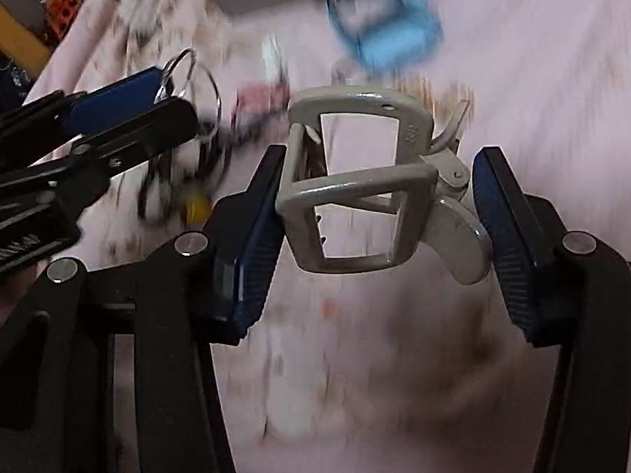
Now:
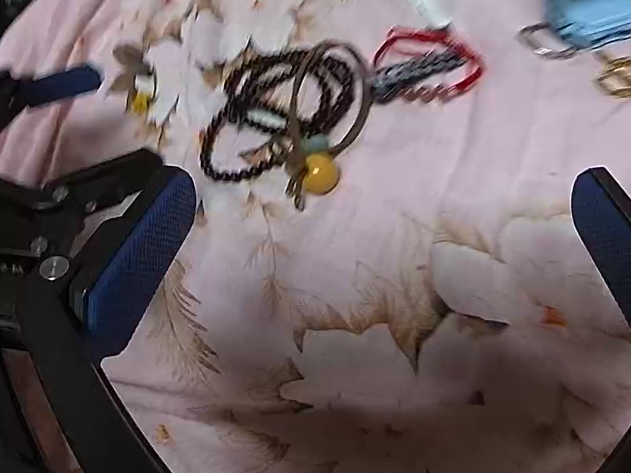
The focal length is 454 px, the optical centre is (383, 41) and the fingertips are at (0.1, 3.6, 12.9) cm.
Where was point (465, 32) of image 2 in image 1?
[295, 77]
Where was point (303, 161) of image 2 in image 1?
[186, 203]
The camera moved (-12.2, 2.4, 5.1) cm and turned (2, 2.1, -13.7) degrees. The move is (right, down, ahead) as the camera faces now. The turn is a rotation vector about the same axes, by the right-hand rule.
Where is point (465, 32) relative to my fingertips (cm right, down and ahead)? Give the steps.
Match in image 1: (295, 77)
Lens distortion: small
Without the rotation = (295, 77) rotated by (-2, -2.1, 13.7) degrees = (270, 69)
Parallax in x = 270 − 465 = -195 px
Pixels from centre = 270 − 383 = -113 px
Depth = (focal length × move right − pixels from centre × move ahead) / parallax = (454 × (-12.2) − (-113) × 5.1) / (-195) = (-5538.8 − (-576.3)) / (-195) = -4962.5 / (-195) = 25.4 cm
Right of the camera = (x − centre x) × depth / focal length = (465 − 383) × 25.4 / 454 = 4.6 cm
Down from the camera = (y − centre y) × depth / focal length = (32 − 41) × 25.4 / 454 = -0.5 cm
Offset = (right, down, depth) − fingertips = (4.6, -0.5, 25.4) − (0.1, 3.6, 12.9) = (4.5, -4.1, 12.5) cm
Would the fingertips close on that exact spot? no
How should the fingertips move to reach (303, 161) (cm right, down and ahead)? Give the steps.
Match in image 1: (186, 203)
Lens distortion: too large to triangulate
Depth ≈ 20.3 cm
Right of the camera ≈ -3.7 cm
Down from the camera ≈ 5.6 cm
Offset = (right, down, depth) − fingertips = (-3.7, 5.6, 20.3) − (0.1, 3.6, 12.9) = (-3.8, 2.0, 7.4) cm
Would the fingertips close on that exact spot? no
